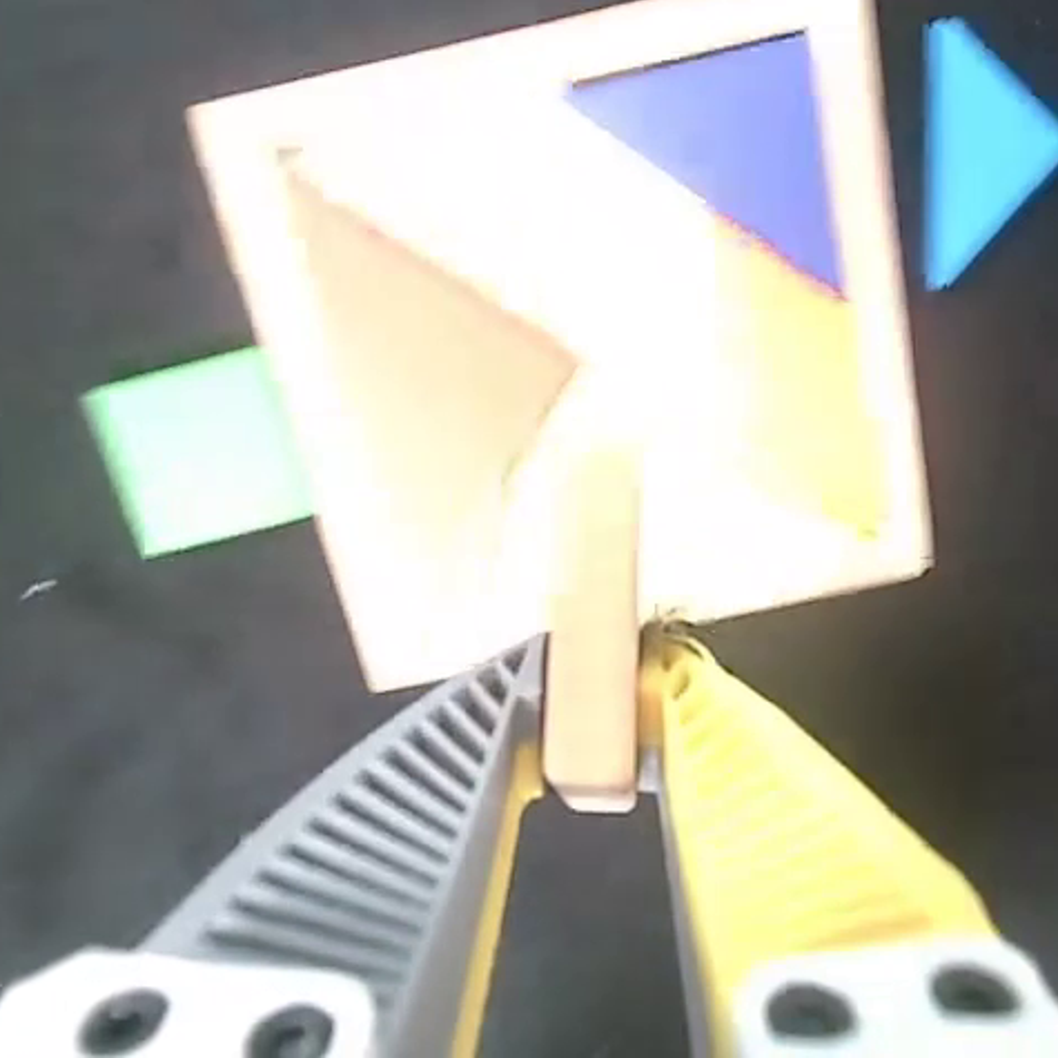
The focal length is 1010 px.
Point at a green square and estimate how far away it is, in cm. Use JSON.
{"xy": [197, 446], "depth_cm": 20.7}
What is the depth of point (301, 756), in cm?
23.3
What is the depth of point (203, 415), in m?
0.20
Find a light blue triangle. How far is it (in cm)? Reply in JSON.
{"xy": [981, 145], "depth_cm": 18.7}
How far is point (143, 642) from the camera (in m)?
0.22
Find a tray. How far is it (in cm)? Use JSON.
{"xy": [889, 324], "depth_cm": 19.9}
